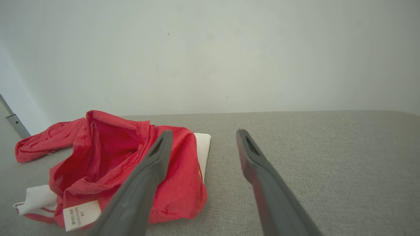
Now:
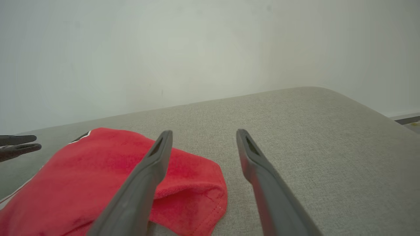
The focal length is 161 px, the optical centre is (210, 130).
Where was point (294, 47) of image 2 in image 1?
[382, 64]
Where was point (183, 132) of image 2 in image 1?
[260, 140]
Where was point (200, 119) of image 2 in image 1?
[275, 129]
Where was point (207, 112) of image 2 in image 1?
[282, 124]
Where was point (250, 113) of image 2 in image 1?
[331, 131]
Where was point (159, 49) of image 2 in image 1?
[235, 58]
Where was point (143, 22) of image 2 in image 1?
[226, 34]
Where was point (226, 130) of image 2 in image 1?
[307, 146]
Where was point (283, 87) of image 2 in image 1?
[361, 106]
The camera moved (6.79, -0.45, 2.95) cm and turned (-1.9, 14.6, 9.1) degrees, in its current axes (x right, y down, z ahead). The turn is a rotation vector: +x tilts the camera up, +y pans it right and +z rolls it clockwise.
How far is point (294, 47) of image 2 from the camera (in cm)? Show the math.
In image 1: (382, 64)
Lens distortion: too large to triangulate
Estimated depth ≈ 52.3 cm
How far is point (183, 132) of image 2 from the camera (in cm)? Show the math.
In image 1: (260, 140)
Lens distortion: small
With the camera's turn undone = (260, 140) rotated by (1.9, -14.6, -9.1) degrees = (218, 130)
Parallax in x = 218 − 183 = 35 px
Pixels from centre = 218 − 210 = 8 px
Depth = (focal length × move right − pixels from centre × move ahead) / parallax = (161 × 6.79 − 8 × 2.95) / 35 = (1093.19 − 23.6) / 35 = 1069.59 / 35 = 30.6 cm
